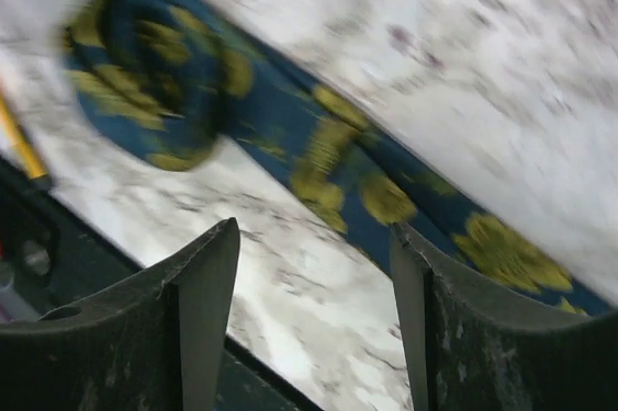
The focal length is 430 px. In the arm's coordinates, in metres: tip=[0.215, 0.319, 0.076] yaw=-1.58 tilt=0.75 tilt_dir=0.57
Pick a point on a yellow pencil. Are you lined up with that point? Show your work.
Yellow pencil: at (34, 164)
Where the gripper would land if lowered straight down: (365, 195)
Offset right in the image ≈ -0.247 m
Offset up in the image ≈ -0.009 m, after correcting for the viewing angle (in raw pixels, the point is above the landing spot)
Image right, in the arm's axes = (cos(yaw), sin(yaw)) = (cos(-1.58), sin(-1.58)) = (-0.009, -1.000)
Image up, in the arm's axes = (-sin(yaw), cos(yaw)) = (1.000, -0.009)
Move = offset right * image right + offset up * image up = -0.247 * (-0.009, -1.000) + (-0.009) * (1.000, -0.009) = (-0.007, 0.247) m
New position = tip + move = (0.215, 0.319) + (-0.007, 0.247) = (0.208, 0.566) m
Distance to move = sqrt((-0.007)^2 + 0.247^2) = 0.247 m
Lined up (within 0.02 m)? 0.247 >= 0.02, so no
